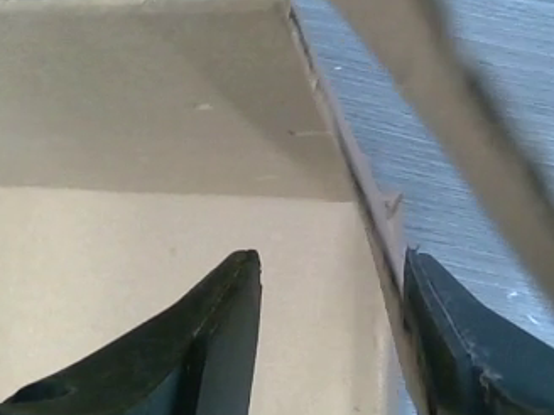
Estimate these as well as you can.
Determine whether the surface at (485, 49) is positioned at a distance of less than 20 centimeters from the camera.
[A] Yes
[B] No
[B]
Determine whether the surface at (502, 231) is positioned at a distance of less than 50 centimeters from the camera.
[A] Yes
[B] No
[A]
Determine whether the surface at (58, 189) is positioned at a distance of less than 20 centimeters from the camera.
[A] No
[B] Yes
[A]
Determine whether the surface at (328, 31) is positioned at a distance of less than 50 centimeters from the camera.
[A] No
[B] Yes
[B]
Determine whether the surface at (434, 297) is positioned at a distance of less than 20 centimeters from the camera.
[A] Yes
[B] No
[A]
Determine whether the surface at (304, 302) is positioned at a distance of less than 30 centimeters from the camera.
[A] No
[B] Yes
[A]
